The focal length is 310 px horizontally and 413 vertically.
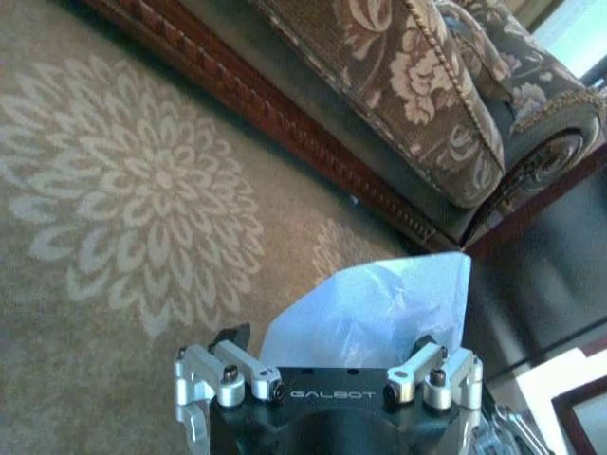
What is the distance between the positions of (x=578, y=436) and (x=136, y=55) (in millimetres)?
2764

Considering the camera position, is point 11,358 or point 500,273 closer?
point 11,358

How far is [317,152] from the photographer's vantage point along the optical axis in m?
0.81

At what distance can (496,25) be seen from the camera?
4.176 feet

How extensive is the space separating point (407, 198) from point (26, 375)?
3.236 feet

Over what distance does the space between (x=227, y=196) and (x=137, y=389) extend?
13.75 inches

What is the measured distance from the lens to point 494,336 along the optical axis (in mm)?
951

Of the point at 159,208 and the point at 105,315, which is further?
the point at 159,208

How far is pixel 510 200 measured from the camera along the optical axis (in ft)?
3.88

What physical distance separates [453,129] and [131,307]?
0.77 metres

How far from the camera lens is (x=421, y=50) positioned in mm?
632

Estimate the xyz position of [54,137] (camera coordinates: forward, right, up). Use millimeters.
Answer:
(453, -374, 104)

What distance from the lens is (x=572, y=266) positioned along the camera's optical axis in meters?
0.73

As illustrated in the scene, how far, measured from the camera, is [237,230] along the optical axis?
2.122ft

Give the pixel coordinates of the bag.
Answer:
[379, 312]

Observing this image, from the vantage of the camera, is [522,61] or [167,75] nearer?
[167,75]

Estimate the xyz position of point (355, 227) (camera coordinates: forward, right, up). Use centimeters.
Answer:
(106.0, 16.1, 0.9)

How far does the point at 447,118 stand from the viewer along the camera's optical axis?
759mm
